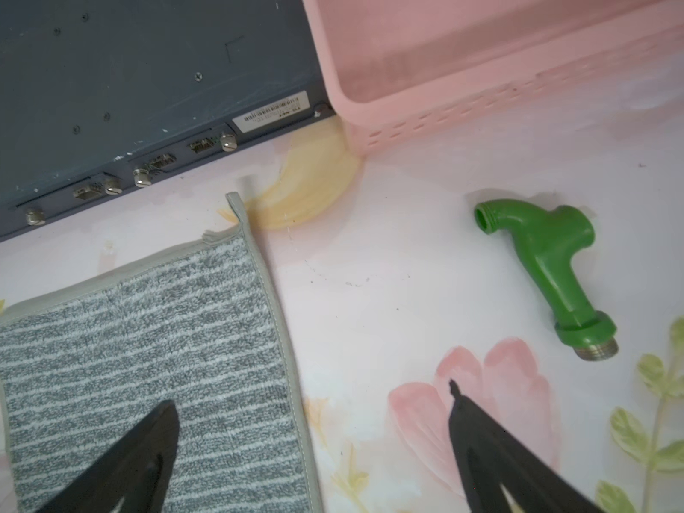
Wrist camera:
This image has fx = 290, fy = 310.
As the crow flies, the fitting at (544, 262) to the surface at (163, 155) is 10.1 inches.
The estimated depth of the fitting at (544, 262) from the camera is 7.5 inches.
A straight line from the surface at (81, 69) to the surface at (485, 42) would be 11.3 inches long.
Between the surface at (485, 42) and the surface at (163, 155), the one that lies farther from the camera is the surface at (485, 42).
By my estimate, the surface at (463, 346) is 8.3 inches from the camera.
